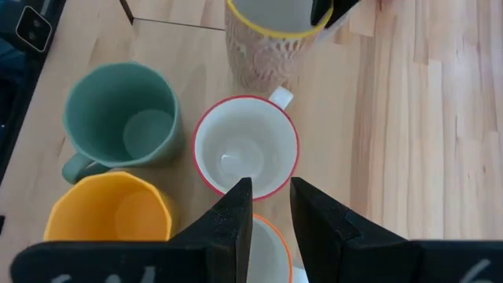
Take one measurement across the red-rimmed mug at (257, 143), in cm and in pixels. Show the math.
Physical size ≈ 8.4 cm
Edge pixels: (193, 152), (298, 139)
Size in pixels = √((298 − 193)² + (152 − 139)²) = 106 px
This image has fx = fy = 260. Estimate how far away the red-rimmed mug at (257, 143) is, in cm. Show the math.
Distance from the camera = focal length × physical size ÷ size in pixels = 260 × 8.4 ÷ 106 = 20.6 cm
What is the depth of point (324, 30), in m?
0.208
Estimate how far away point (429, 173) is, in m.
0.375
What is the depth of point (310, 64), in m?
0.389
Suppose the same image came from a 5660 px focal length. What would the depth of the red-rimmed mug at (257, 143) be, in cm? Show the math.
Distance from the camera = focal length × physical size ÷ size in pixels = 5660 × 8.4 ÷ 106 = 448.5 cm
